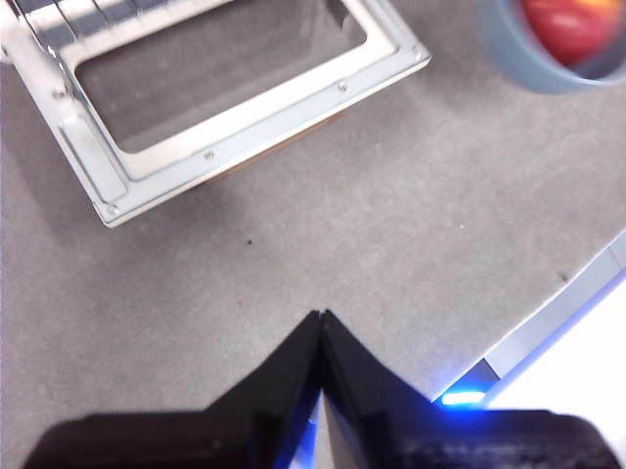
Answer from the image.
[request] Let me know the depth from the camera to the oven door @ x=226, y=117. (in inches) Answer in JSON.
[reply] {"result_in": 13.4}
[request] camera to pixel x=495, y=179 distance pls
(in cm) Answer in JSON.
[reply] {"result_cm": 41.1}
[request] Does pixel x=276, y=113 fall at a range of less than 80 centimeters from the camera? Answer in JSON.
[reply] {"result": true}
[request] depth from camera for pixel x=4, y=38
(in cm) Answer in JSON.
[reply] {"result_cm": 31.9}
